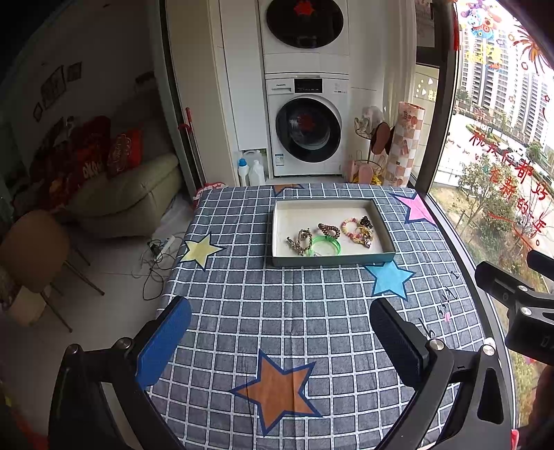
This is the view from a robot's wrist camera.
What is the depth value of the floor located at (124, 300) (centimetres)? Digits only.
103.1
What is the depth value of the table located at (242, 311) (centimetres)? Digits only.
41.5
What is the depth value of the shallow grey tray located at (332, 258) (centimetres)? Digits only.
46.1
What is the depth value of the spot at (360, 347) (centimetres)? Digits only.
34.2
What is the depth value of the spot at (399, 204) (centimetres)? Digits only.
61.9
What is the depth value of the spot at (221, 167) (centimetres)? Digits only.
136.6
